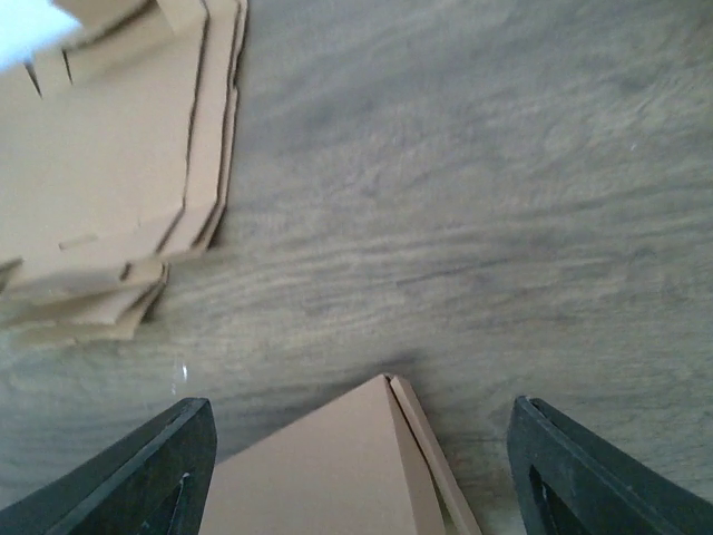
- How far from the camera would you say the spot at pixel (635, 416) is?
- 219 mm.
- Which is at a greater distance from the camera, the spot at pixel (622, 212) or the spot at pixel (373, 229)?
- The spot at pixel (373, 229).
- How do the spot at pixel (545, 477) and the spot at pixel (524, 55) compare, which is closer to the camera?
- The spot at pixel (545, 477).
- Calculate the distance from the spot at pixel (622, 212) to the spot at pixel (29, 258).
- 575 mm.
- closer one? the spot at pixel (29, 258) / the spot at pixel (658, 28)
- The spot at pixel (658, 28).
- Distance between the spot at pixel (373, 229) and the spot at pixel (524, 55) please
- 169 mm.
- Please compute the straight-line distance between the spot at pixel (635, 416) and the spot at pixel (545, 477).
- 177 mm.
